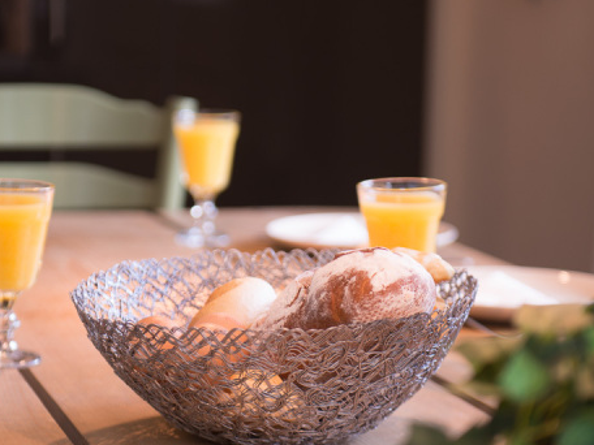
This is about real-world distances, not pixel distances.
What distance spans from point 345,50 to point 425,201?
218cm

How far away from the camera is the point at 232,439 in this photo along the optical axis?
774mm

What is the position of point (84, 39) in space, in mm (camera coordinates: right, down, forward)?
(-547, -471, 3124)

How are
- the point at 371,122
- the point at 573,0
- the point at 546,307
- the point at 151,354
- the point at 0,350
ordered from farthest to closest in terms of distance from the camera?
the point at 371,122 > the point at 573,0 > the point at 0,350 > the point at 151,354 > the point at 546,307

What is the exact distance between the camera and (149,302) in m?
0.92

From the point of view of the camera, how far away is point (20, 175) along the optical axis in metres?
2.02

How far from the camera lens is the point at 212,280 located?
38.7 inches

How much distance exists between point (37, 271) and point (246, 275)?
0.63 feet

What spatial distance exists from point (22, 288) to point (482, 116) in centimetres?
233

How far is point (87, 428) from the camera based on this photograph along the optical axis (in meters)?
0.83

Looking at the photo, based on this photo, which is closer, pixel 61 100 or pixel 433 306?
pixel 433 306

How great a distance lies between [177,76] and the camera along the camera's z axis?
318 cm

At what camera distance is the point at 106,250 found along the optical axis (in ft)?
4.74

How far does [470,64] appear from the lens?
3.28 metres

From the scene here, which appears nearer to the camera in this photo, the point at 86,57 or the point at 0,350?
the point at 0,350

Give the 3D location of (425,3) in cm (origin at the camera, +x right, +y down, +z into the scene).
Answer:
(35, -60, 334)

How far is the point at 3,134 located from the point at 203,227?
2.09ft

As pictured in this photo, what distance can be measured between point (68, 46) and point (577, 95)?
50.4 inches

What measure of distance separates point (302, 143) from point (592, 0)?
35.3 inches

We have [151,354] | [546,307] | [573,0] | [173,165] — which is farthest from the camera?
[573,0]

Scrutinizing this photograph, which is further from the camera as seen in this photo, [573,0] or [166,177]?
[573,0]

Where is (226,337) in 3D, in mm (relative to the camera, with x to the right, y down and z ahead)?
(-41, 67, 712)

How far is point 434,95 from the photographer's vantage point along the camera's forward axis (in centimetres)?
340
